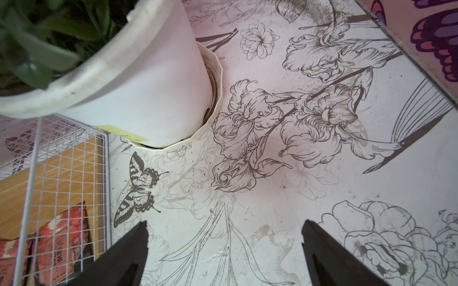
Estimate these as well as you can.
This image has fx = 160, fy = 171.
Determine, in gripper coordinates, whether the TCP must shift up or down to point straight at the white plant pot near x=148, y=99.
up
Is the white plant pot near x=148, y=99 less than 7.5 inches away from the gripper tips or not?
yes
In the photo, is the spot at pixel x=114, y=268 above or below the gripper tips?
below
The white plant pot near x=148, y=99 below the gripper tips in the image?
no
